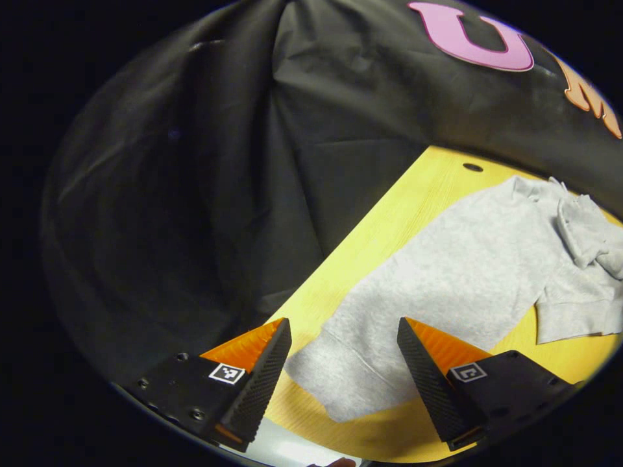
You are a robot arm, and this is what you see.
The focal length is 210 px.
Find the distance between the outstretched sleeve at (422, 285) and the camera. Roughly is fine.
The camera sees the outstretched sleeve at (422, 285) at a depth of 17 cm.
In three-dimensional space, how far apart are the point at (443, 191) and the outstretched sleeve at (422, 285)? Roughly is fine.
The outstretched sleeve at (422, 285) lies at a distance from the point at (443, 191) of about 23 cm.
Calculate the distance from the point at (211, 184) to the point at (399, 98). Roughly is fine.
The point at (399, 98) lies at a distance from the point at (211, 184) of about 53 cm.
